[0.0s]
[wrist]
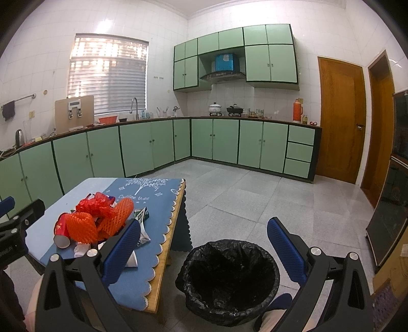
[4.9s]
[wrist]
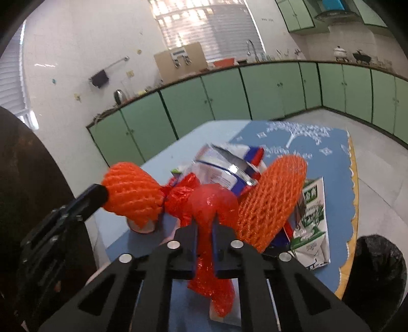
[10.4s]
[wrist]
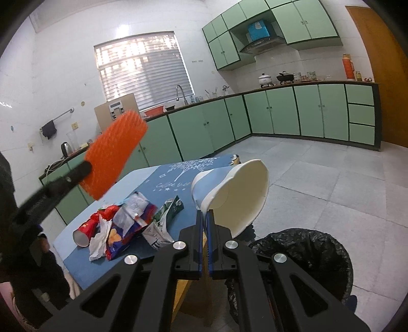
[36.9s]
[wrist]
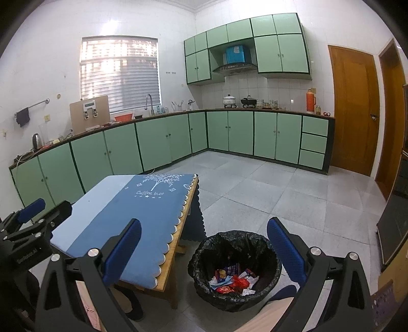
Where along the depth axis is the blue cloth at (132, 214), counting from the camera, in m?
About 0.49 meters
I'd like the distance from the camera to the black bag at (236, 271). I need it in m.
About 0.63 meters
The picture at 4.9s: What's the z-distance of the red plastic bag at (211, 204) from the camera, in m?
About 0.11 meters
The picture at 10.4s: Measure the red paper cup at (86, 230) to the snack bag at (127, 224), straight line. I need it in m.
About 0.17 meters
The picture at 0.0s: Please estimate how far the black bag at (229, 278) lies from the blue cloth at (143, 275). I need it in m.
About 0.48 meters
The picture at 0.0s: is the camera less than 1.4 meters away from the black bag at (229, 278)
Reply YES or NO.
YES
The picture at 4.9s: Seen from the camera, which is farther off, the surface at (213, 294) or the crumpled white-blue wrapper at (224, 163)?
The crumpled white-blue wrapper at (224, 163)
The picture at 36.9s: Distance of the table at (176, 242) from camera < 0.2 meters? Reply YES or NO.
NO
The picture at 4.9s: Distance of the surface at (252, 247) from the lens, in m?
About 0.08 meters
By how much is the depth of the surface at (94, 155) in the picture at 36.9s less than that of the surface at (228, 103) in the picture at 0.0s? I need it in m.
1.28 meters
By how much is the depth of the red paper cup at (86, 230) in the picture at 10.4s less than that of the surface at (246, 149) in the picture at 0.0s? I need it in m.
1.99 meters
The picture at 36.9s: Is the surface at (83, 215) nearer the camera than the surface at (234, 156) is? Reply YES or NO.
YES
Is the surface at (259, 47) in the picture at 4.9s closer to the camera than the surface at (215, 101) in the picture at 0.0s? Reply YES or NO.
YES
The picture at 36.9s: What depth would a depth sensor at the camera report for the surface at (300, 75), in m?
About 1.60 meters
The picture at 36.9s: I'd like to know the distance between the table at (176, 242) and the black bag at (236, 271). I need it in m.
About 0.43 meters
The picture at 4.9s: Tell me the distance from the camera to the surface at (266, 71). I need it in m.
About 1.41 meters
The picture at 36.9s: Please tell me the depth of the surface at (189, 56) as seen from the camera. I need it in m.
About 2.55 meters
